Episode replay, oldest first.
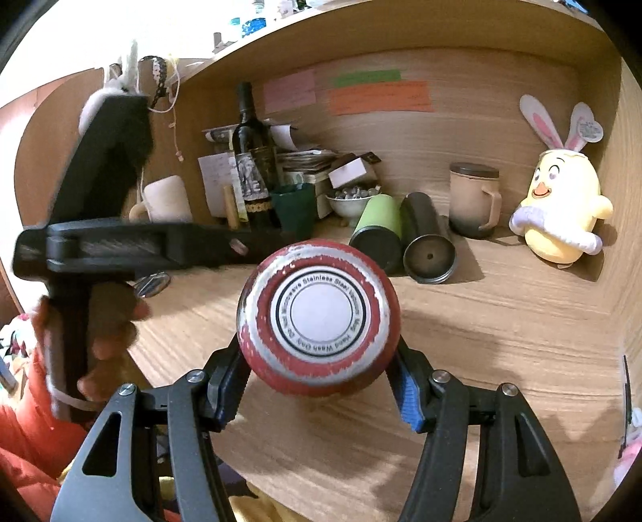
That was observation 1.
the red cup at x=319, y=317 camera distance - 81 mm
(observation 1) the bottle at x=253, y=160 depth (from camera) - 385 mm
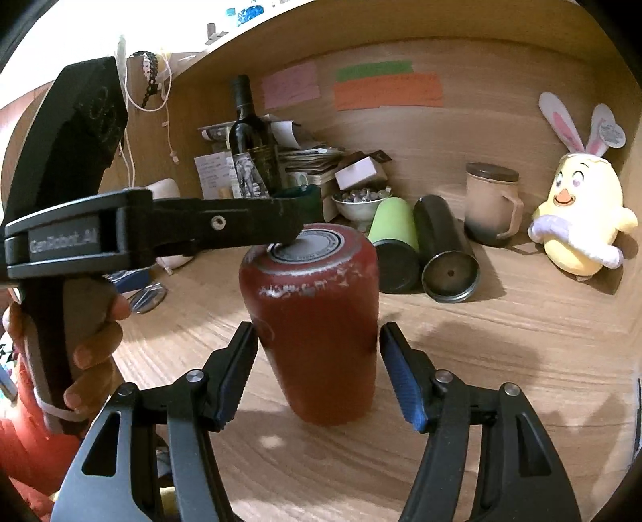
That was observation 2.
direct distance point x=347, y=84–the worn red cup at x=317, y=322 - 470 mm
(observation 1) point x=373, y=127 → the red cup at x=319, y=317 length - 471 mm
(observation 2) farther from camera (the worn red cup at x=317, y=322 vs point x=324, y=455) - Point x=324, y=455
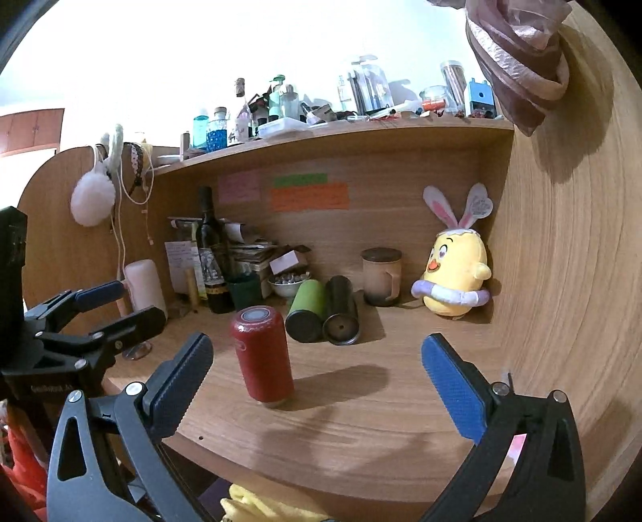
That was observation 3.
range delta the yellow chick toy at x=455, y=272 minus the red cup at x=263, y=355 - 149 mm
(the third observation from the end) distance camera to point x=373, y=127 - 430 mm
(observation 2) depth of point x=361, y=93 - 374 mm
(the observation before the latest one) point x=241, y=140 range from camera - 340 mm
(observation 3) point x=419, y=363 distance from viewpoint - 337 mm
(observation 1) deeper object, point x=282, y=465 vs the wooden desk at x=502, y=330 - The wooden desk at x=502, y=330
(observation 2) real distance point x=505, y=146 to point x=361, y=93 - 276 mm
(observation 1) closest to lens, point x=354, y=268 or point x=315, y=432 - Point x=354, y=268
